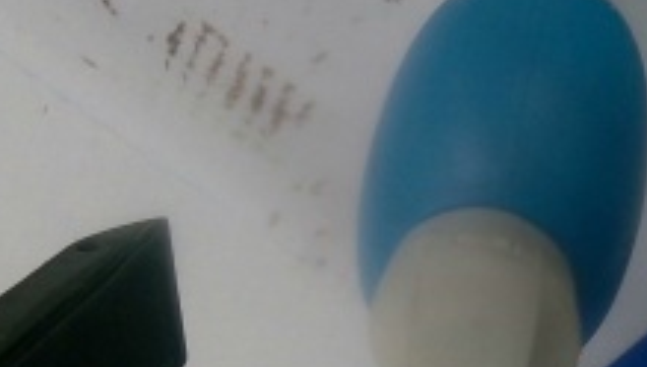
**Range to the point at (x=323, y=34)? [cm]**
Its depth is about 28.2 cm.

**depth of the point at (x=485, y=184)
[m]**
That's 0.100 m.

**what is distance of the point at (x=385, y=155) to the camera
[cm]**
Its depth is about 11.7 cm.

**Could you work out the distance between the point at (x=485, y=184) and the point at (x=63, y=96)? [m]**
~0.285 m

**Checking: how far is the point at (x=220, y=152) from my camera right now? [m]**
I'd say 0.322 m.

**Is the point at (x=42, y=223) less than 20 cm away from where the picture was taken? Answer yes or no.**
No

